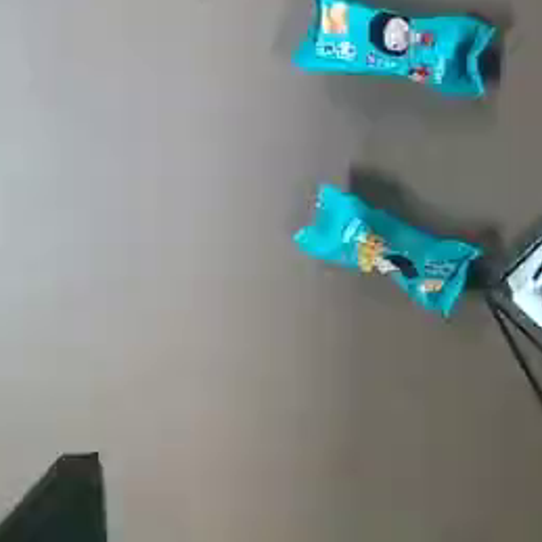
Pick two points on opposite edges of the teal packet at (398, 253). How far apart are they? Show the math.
Physical size ≈ 11.5 cm
Endpoints: (315, 215), (465, 284)
Apparent size = √((465 − 315)² + (284 − 215)²) = 165 px
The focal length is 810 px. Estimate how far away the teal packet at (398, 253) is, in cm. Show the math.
Distance from the camera = focal length × physical size ÷ apparent size = 810 × 11.5 ÷ 165 = 56.5 cm
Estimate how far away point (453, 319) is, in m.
0.61
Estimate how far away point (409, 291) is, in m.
0.57
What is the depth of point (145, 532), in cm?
65.1
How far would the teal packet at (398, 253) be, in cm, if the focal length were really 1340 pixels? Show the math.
Distance from the camera = focal length × physical size ÷ apparent size = 1340 × 11.5 ÷ 165 = 93.4 cm
